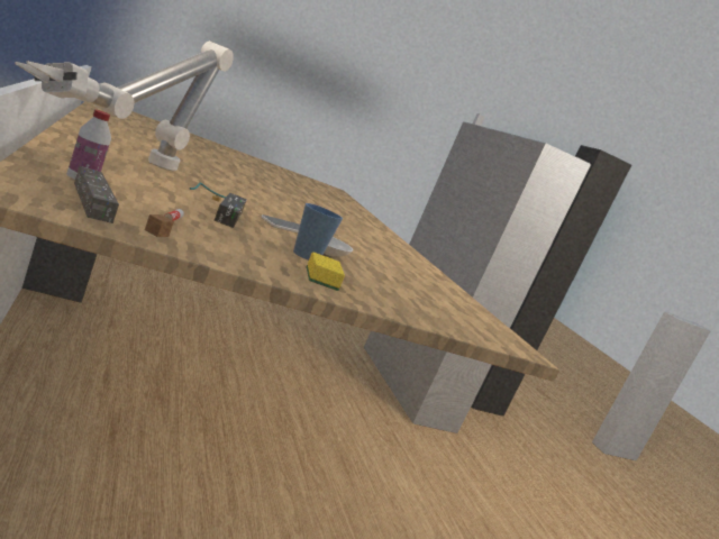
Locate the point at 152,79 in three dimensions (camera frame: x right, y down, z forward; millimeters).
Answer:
(-497, -457, 1462)

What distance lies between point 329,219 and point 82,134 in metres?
0.510

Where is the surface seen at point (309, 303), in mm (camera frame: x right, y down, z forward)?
(-89, 61, 1086)

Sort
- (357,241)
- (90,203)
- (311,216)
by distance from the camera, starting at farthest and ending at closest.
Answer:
(357,241) > (311,216) > (90,203)

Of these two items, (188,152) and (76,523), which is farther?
(188,152)

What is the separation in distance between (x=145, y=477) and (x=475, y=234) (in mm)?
1697

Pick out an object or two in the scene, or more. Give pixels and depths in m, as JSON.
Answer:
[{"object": "cube", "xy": [158, 226], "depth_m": 1.050}, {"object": "cup", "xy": [316, 230], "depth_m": 1.305}, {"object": "box", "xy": [230, 210], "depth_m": 1.321}]

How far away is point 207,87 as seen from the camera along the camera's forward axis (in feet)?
5.441

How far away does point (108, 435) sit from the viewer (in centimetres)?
183.2

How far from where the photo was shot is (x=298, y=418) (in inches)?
94.14

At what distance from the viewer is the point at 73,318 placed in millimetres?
2425

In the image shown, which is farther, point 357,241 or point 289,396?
point 289,396

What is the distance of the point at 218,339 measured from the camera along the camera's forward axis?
109.46 inches

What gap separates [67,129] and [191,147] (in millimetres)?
623

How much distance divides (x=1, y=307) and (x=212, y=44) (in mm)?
1166

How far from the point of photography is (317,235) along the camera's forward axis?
1.309 metres

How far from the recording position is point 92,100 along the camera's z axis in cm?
131.4

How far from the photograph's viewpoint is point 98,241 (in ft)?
3.107
